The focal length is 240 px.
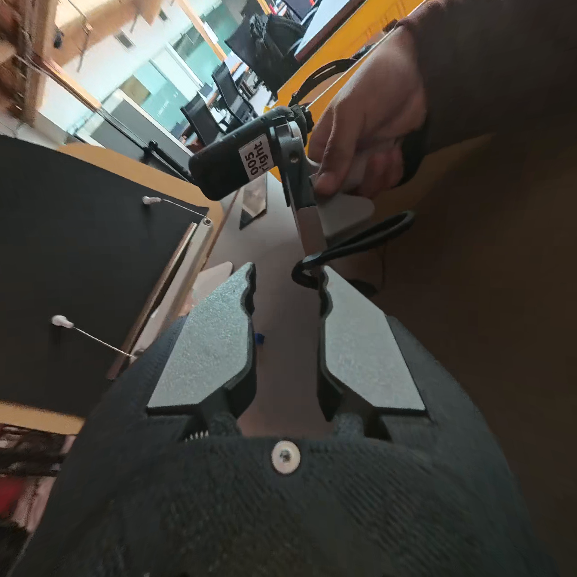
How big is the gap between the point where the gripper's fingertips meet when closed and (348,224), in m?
0.060

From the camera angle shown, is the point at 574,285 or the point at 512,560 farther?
the point at 574,285

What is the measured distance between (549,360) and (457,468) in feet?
0.416

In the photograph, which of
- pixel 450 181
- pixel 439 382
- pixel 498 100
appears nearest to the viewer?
pixel 439 382

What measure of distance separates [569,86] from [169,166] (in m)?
0.956

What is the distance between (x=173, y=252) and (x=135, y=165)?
161 mm

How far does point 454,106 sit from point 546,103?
72 mm

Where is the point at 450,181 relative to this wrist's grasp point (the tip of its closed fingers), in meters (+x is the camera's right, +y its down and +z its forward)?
(0.151, -0.084, 0.072)

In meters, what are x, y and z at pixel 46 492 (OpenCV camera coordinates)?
(-2.304, 1.943, 2.307)

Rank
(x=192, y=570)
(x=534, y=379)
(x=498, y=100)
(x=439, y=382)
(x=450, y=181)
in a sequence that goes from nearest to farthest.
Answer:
1. (x=192, y=570)
2. (x=439, y=382)
3. (x=534, y=379)
4. (x=498, y=100)
5. (x=450, y=181)

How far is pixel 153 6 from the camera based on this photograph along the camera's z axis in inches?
195.62

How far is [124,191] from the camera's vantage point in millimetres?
337

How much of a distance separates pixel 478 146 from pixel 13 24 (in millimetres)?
6690

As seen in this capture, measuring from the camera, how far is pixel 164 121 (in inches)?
193.18

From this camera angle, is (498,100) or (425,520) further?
(498,100)

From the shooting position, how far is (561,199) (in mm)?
161

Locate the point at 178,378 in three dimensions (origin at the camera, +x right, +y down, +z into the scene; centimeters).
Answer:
(-3.2, 2.6, 7.0)

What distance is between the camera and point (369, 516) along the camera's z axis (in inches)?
1.67

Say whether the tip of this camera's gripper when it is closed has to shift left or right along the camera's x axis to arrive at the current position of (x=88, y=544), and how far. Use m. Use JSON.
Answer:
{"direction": "left", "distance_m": 0.032}

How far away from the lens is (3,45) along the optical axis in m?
3.708

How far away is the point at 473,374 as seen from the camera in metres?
0.145

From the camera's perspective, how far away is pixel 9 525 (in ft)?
4.477

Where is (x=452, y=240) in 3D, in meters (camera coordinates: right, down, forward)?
(0.132, -0.038, 0.196)

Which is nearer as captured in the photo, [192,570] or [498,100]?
[192,570]

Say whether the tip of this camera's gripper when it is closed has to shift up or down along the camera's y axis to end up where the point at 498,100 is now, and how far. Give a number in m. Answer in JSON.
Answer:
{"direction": "up", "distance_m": 0.126}

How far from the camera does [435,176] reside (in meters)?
0.240
